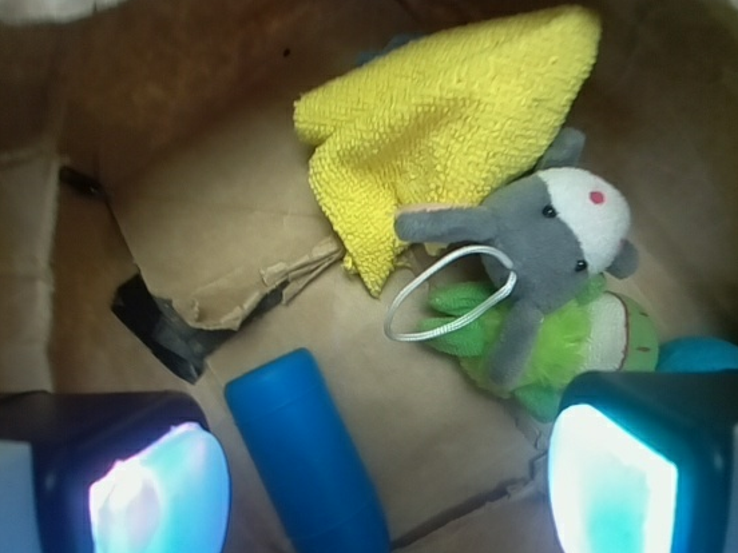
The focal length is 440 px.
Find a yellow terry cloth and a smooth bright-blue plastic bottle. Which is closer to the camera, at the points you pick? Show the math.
Yellow terry cloth: pixel (463, 122), depth ≈ 11.6 cm
Smooth bright-blue plastic bottle: pixel (309, 470), depth ≈ 13.9 cm
Compare the depths: 11.6 < 13.9
Closer to the camera: yellow terry cloth
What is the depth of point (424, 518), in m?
0.159
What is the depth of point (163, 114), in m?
0.183
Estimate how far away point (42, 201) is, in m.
0.123
